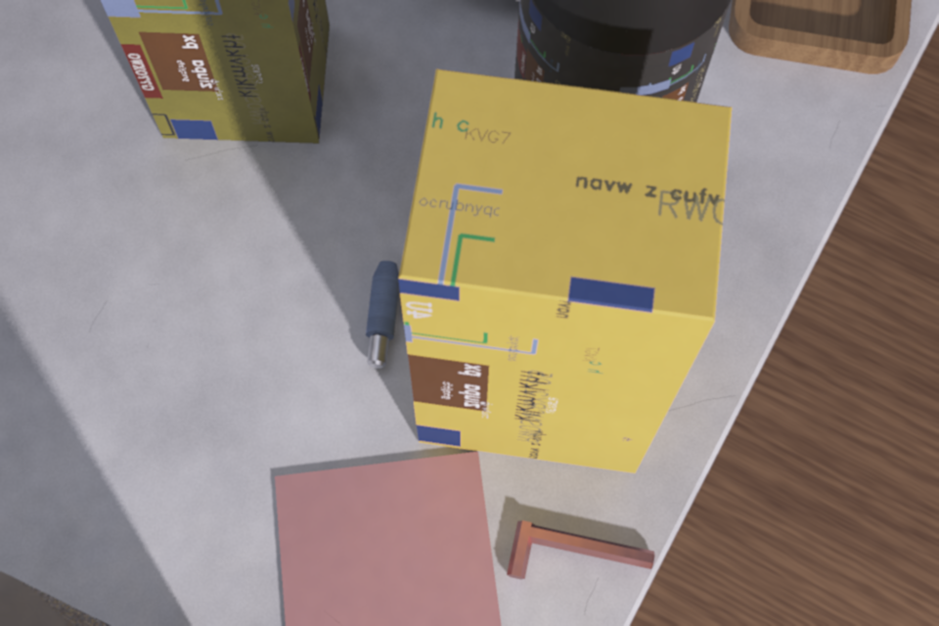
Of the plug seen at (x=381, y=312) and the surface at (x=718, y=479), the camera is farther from the surface at (x=718, y=479).
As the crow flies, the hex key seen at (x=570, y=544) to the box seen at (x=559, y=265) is 18.3 cm.
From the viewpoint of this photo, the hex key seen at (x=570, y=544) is 51.7 cm away.
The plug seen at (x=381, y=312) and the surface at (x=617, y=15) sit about 18.6 cm from each other.
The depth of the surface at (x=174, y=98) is 55.7 cm.
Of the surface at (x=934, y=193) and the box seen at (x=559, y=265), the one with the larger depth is the surface at (x=934, y=193).
